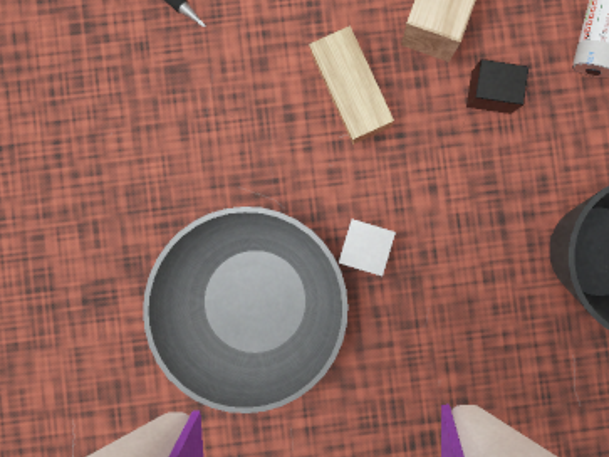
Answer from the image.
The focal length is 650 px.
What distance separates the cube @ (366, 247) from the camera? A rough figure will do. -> 374 millimetres
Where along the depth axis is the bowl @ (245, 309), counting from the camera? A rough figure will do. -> 402 millimetres
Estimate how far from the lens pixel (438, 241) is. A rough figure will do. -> 397 millimetres
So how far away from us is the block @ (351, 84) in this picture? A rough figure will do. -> 374 millimetres
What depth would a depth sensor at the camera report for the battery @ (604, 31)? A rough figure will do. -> 362 millimetres
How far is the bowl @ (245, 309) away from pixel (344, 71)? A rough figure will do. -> 156 millimetres
